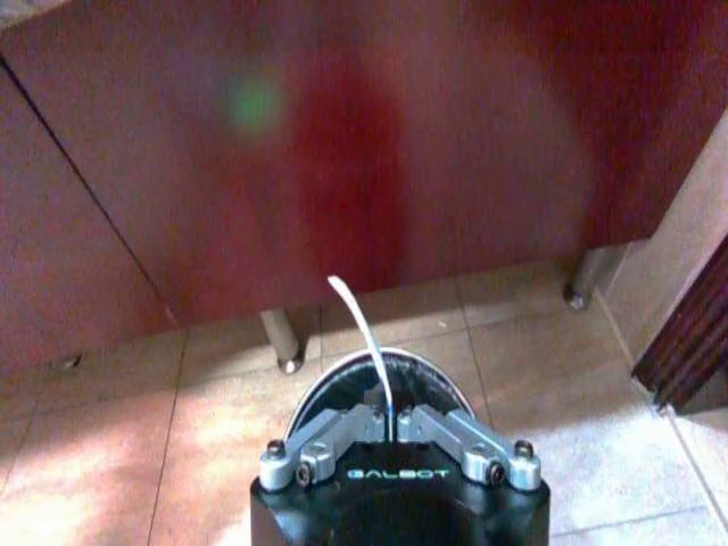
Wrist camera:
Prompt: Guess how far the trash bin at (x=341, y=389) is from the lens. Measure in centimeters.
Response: 46.2 cm from the camera.

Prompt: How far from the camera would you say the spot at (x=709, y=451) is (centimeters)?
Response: About 60.9 cm from the camera.

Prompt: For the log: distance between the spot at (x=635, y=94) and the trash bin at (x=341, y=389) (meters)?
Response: Best guess: 0.441 m.

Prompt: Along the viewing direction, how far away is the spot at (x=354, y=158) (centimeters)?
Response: Roughly 44.3 cm from the viewpoint.

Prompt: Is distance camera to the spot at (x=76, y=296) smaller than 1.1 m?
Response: Yep.

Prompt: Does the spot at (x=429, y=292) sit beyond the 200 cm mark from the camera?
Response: Nope.

